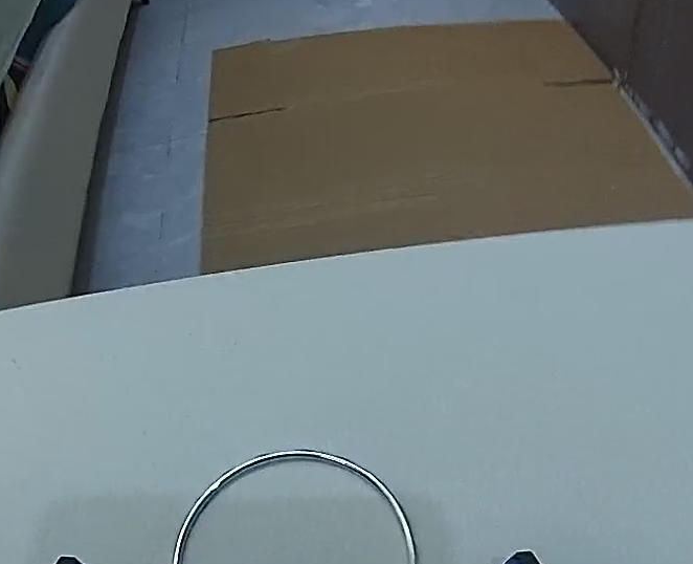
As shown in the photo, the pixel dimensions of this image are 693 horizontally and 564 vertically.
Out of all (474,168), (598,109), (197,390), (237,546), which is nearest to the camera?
(237,546)

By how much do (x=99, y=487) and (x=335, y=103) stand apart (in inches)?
36.95

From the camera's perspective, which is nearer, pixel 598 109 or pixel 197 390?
pixel 197 390

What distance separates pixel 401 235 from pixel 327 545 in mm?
695

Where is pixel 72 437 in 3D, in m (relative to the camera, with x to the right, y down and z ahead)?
(-0.067, 0.036, 0.144)

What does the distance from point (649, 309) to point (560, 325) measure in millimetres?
26

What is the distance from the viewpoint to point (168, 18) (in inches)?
51.18

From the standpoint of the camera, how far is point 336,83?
1049 mm

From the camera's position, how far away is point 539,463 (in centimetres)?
13.2

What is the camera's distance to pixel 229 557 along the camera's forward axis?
123 mm

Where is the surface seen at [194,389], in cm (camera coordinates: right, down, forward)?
(-3.7, 2.5, 15.1)

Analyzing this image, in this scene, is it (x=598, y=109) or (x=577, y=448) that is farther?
(x=598, y=109)

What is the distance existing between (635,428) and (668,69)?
0.902 m

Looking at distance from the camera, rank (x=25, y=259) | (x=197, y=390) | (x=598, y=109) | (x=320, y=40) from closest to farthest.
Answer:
1. (x=197, y=390)
2. (x=25, y=259)
3. (x=598, y=109)
4. (x=320, y=40)

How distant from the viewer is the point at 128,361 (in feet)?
0.517

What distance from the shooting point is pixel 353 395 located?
0.146m

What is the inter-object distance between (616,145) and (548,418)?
88.2cm

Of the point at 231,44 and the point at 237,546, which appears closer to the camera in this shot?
the point at 237,546

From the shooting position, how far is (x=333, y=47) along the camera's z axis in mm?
1135

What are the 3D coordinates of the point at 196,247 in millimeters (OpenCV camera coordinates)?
(-193, -47, 823)

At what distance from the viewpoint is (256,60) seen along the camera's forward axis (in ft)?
3.697

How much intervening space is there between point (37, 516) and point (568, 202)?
31.79 inches

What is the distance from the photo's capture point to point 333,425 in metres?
0.142
